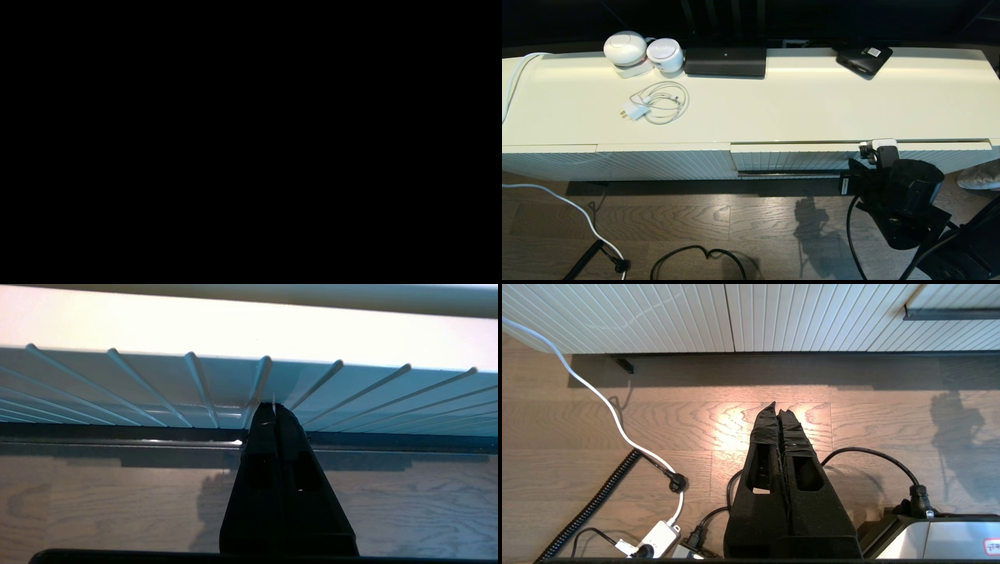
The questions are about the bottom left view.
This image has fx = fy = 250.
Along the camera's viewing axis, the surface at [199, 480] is forty-seven centimetres out.
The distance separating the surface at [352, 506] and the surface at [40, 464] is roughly fifty-eight centimetres.
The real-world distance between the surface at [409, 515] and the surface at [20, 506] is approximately seventy-two centimetres.
